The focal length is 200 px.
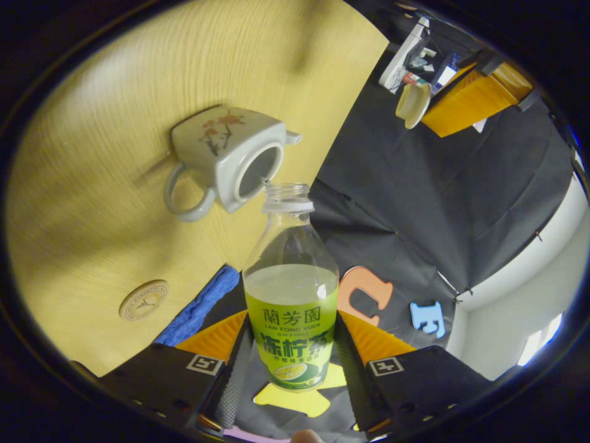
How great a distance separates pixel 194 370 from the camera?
5.0cm

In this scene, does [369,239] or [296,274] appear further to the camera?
[369,239]

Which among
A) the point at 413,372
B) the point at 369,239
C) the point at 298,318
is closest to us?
the point at 413,372

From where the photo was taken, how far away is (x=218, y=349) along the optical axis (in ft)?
0.248

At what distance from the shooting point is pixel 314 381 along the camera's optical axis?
10.2cm

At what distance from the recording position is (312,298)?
0.313ft

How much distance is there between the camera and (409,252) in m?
0.821

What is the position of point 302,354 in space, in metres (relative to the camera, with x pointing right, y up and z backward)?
(0.005, -0.090, -0.097)

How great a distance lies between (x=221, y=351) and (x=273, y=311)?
3.7cm

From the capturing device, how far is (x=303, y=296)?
0.095 m

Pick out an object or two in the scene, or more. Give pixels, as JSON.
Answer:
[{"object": "lid", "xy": [413, 104]}]

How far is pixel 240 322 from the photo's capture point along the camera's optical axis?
0.108 metres

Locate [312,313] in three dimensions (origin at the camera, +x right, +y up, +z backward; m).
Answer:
(0.009, -0.054, -0.096)

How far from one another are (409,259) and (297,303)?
90.9 cm

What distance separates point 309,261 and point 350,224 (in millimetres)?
727

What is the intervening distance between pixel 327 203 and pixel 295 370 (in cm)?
76.5

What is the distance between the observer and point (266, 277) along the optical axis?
0.329 ft

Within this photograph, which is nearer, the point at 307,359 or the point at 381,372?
the point at 381,372
